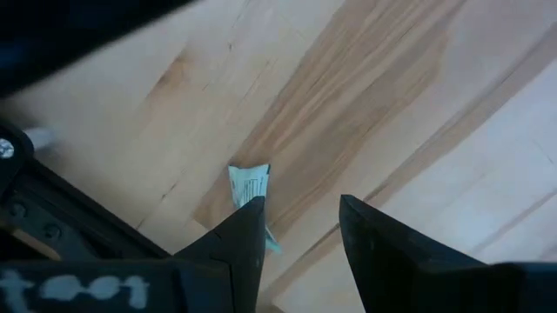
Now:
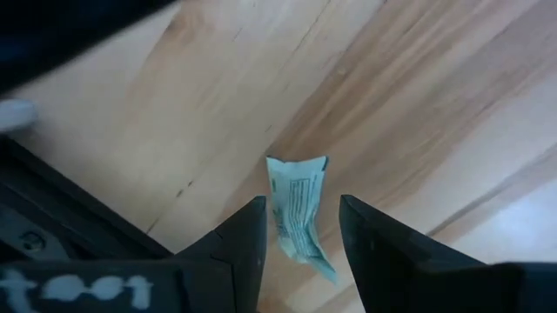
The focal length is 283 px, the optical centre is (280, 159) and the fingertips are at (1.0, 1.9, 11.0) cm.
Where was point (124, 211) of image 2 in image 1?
[119, 212]
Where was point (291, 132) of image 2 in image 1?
[244, 148]
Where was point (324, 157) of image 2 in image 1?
[267, 165]
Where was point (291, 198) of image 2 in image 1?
[245, 193]
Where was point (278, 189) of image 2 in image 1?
[236, 187]
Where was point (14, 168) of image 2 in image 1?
[37, 178]
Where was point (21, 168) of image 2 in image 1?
[42, 178]
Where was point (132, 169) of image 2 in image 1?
[126, 180]
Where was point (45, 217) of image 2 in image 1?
[63, 213]
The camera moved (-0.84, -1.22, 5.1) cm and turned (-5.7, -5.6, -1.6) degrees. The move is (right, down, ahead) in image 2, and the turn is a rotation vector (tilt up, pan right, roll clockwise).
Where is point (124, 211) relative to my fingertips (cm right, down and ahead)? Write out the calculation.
Match in image 1: (119, 212)
Lens distortion: small
Without the rotation = (119, 212) rotated by (5.7, 5.6, 1.6) degrees = (155, 178)
Disparity in y = 178 - 211 = -33 px
Pixels from centre = 178 - 159 = 19 px
Depth = (focal length * move down - pixels from centre * move ahead) / disparity = (283 * (-1.22) - 19 * 5.1) / (-33) = (-345.26 - 96.9) / (-33) = -442.16 / (-33) = 13.4 cm
Right of the camera = (x - centre x) * depth / focal length = (124 - 280) * 13.4 / 283 = -7.4 cm
Down from the camera = (y - centre y) * depth / focal length = (211 - 159) * 13.4 / 283 = 2.5 cm
Offset = (right, down, depth) - fingertips = (-7.4, 2.5, 13.4) - (1.0, 1.9, 11.0) = (-8.4, 0.6, 2.4) cm
If I closed now, would that point be between the fingertips? no
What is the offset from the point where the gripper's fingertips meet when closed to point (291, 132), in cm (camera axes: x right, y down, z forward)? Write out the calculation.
Match in image 1: (244, 148)
Lens distortion: small
Without the rotation = (244, 148) rotated by (5.7, 5.6, 1.6) degrees = (272, 119)
Disparity in x = 272 - 291 = -19 px
Pixels from centre = 272 - 280 = -8 px
Depth = (focal length * move right - pixels from centre * move ahead) / disparity = (283 * (-0.84) - (-8) * 5.1) / (-19) = (-237.72 - (-40.8)) / (-19) = -196.92 / (-19) = 10.4 cm
Right of the camera = (x - centre x) * depth / focal length = (291 - 280) * 10.4 / 283 = 0.4 cm
Down from the camera = (y - centre y) * depth / focal length = (132 - 159) * 10.4 / 283 = -1.0 cm
Offset = (right, down, depth) - fingertips = (0.4, -1.0, 10.4) - (1.0, 1.9, 11.0) = (-0.6, -2.9, -0.6) cm
If I closed now, would that point be between the fingertips? no
